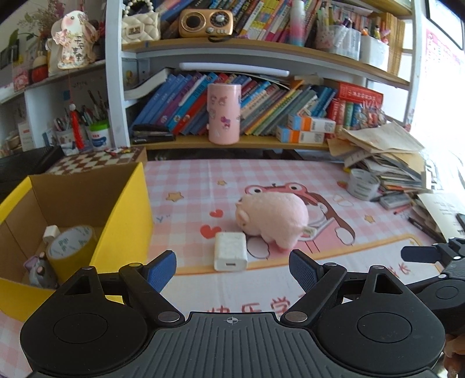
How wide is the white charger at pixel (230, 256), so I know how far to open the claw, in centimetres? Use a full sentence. A grasp on the white charger at pixel (230, 256) requires a jaw opening of about 4.4 centimetres.
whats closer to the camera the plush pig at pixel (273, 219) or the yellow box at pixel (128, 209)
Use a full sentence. Weighing the plush pig at pixel (273, 219) against the yellow box at pixel (128, 209) for camera distance, the nearer is the yellow box.
